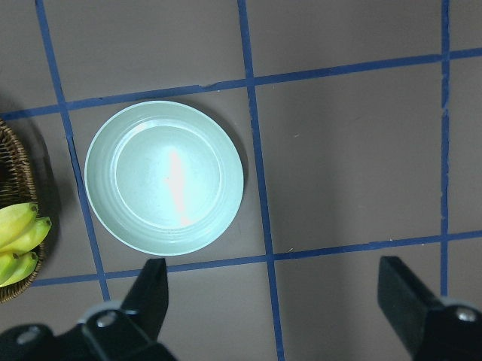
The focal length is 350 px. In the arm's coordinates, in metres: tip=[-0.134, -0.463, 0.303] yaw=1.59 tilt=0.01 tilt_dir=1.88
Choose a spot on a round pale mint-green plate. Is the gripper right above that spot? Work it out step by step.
Round pale mint-green plate: pixel (163, 174)
Spot straight below the gripper: (259, 161)
Error right in the picture: about -0.125 m
Error up in the picture: about -0.015 m
Picture right, in the arm's axes = (cos(yaw), sin(yaw)) = (cos(1.59), sin(1.59)) = (-0.019, 1.000)
Picture up, in the arm's axes = (-sin(yaw), cos(yaw)) = (-1.000, -0.019)
Move = error right * picture right + error up * picture up = -0.125 * (-0.019, 1.000) + (-0.015) * (-1.000, -0.019) = (0.017, -0.125) m
Target = tip + move = (-0.134, -0.463) + (0.017, -0.125) = (-0.117, -0.588) m
Length of the move = sqrt(0.017^2 + (-0.125)^2) = 0.126 m
Lined up (within 0.02 m)? 0.126 >= 0.02, so no
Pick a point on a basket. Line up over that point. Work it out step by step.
Basket: pixel (17, 186)
Spot straight below the gripper: (259, 161)
Error right in the picture: about -0.317 m
Error up in the picture: about -0.026 m
Picture right, in the arm's axes = (cos(yaw), sin(yaw)) = (cos(1.59), sin(1.59)) = (-0.019, 1.000)
Picture up, in the arm's axes = (-sin(yaw), cos(yaw)) = (-1.000, -0.019)
Move = error right * picture right + error up * picture up = -0.317 * (-0.019, 1.000) + (-0.026) * (-1.000, -0.019) = (0.032, -0.317) m
Target = tip + move = (-0.134, -0.463) + (0.032, -0.317) = (-0.102, -0.780) m
Length of the move = sqrt(0.032^2 + (-0.317)^2) = 0.319 m
Lined up before the move (within 0.02 m)? 0.319 >= 0.02, so no
